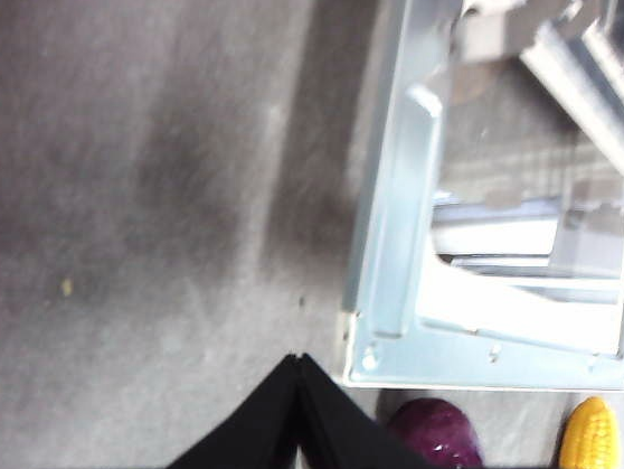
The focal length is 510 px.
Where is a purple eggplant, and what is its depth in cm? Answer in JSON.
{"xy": [436, 430], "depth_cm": 21.3}
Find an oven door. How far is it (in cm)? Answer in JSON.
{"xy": [389, 223], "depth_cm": 14.0}
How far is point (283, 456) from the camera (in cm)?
9.8
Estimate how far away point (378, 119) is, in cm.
14.0
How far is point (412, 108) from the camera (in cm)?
14.4
